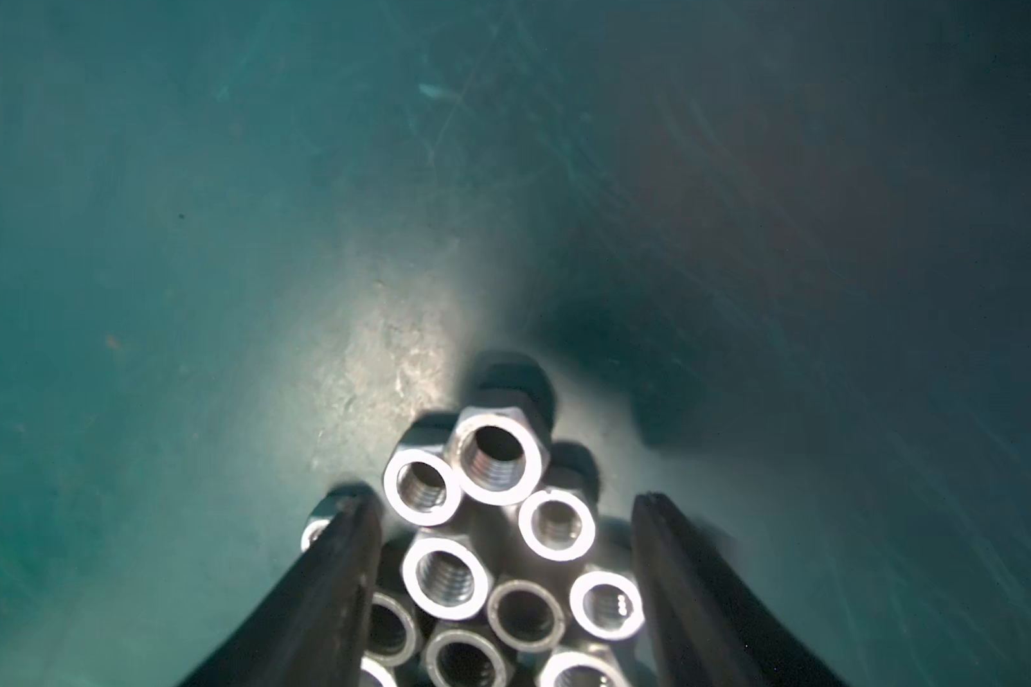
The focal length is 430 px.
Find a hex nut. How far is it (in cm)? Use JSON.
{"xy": [498, 445], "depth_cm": 11.4}
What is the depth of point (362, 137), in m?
0.111
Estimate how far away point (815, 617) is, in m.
0.109
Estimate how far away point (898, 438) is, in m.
0.098
